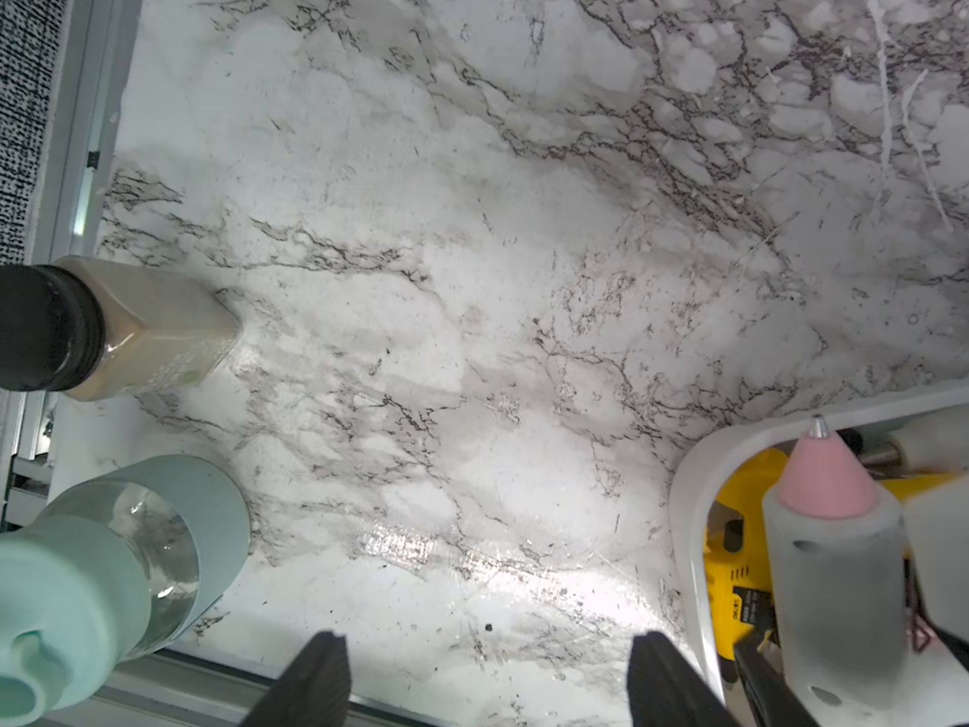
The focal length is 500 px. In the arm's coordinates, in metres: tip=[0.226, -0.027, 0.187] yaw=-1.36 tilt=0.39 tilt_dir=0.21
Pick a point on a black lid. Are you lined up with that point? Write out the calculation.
Black lid: at (30, 314)
Going straight down, the gripper lands at: (480, 444)
Error right in the image ≈ -0.153 m
Error up in the image ≈ 0.064 m
Image right, in the arm's axes = (cos(yaw), sin(yaw)) = (cos(-1.36), sin(-1.36)) = (0.209, -0.978)
Image up, in the arm's axes = (-sin(yaw), cos(yaw)) = (0.978, 0.209)
Move = error right · image right + error up · image up = -0.153 · (0.209, -0.978) + 0.064 · (0.978, 0.209) = (0.031, 0.163) m
Goal = tip + move = (0.226, -0.027) + (0.031, 0.163) = (0.257, 0.136) m
Distance to move = √(0.031² + 0.163²) = 0.166 m
Lined up (within 0.02 m)? 0.166 ≥ 0.02, so no
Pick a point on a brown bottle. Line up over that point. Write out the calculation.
Brown bottle: at (95, 330)
Going straight down, the gripper lands at: (480, 444)
Error right in the image ≈ -0.139 m
Error up in the image ≈ 0.059 m
Image right, in the arm's axes = (cos(yaw), sin(yaw)) = (cos(-1.36), sin(-1.36)) = (0.209, -0.978)
Image up, in the arm's axes = (-sin(yaw), cos(yaw)) = (0.978, 0.209)
Move = error right · image right + error up · image up = -0.139 · (0.209, -0.978) + 0.059 · (0.978, 0.209) = (0.029, 0.148) m
Goal = tip + move = (0.226, -0.027) + (0.029, 0.148) = (0.255, 0.121) m
Distance to move = √(0.029² + 0.148²) = 0.151 m
Lined up to begin with (within 0.02 m)? 0.151 ≥ 0.02, so no
